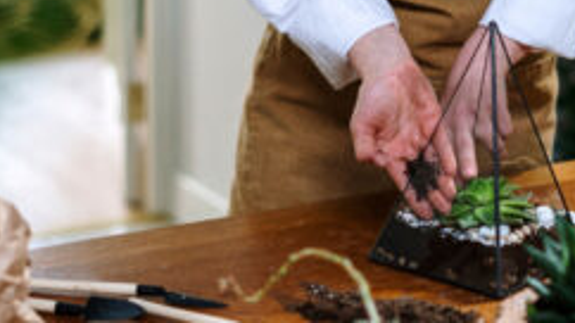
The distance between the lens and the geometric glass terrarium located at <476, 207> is 158.1 cm.
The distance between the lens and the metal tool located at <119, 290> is 150.8 cm.
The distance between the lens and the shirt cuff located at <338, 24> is 188.6 cm.
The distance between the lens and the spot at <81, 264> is 162.2 cm.
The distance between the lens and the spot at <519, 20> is 189.2 cm.
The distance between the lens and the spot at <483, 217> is 157.8 cm.
